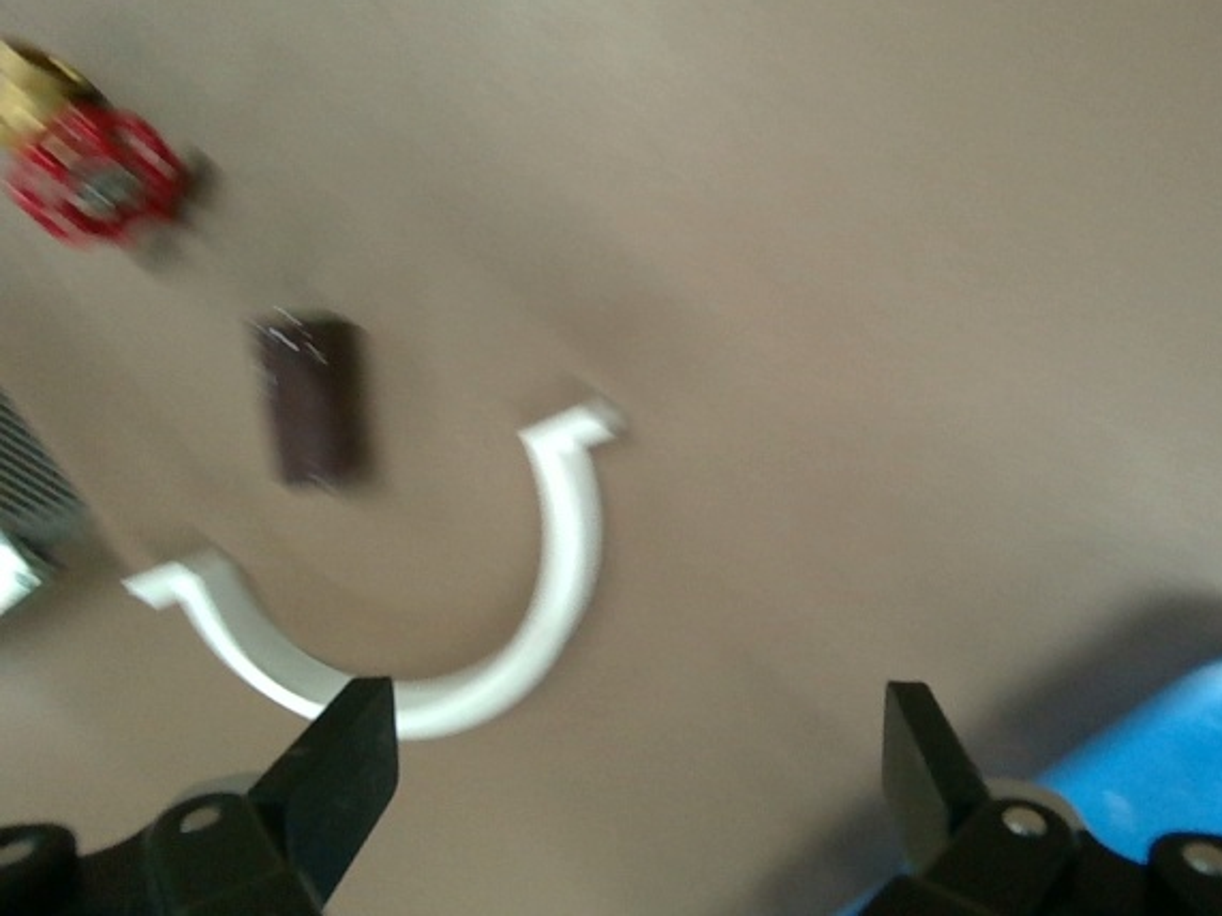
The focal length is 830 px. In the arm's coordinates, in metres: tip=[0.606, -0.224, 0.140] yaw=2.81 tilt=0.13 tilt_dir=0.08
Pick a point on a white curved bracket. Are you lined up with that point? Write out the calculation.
White curved bracket: pixel (206, 585)
Going straight down, the gripper lands at: (709, 526)
Error right in the image ≈ -0.195 m
Error up in the image ≈ -0.022 m
Image right, in the arm's axes = (cos(yaw), sin(yaw)) = (cos(2.81), sin(2.81)) = (-0.946, 0.326)
Image up, in the arm's axes = (-sin(yaw), cos(yaw)) = (-0.326, -0.946)
Move = error right × image right + error up × image up = -0.195 × (-0.946, 0.326) + (-0.022) × (-0.326, -0.946) = (0.192, -0.043) m
Target = tip + move = (0.606, -0.224) + (0.192, -0.043) = (0.798, -0.267) m
Length of the move = √(0.192² + (-0.043)²) = 0.197 m
Lined up (within 0.02 m)? 0.197 ≥ 0.02, so no
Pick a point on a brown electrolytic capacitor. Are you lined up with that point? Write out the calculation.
Brown electrolytic capacitor: pixel (311, 354)
Going straight down, the gripper lands at: (709, 526)
Error right in the image ≈ -0.142 m
Error up in the image ≈ 0.066 m
Image right, in the arm's axes = (cos(yaw), sin(yaw)) = (cos(2.81), sin(2.81)) = (-0.946, 0.326)
Image up, in the arm's axes = (-sin(yaw), cos(yaw)) = (-0.326, -0.946)
Move = error right × image right + error up × image up = -0.142 × (-0.946, 0.326) + 0.066 × (-0.326, -0.946) = (0.113, -0.109) m
Target = tip + move = (0.606, -0.224) + (0.113, -0.109) = (0.719, -0.333) m
Length of the move = √(0.113² + (-0.109)²) = 0.157 m
Lined up (within 0.02 m)? 0.157 ≥ 0.02, so no
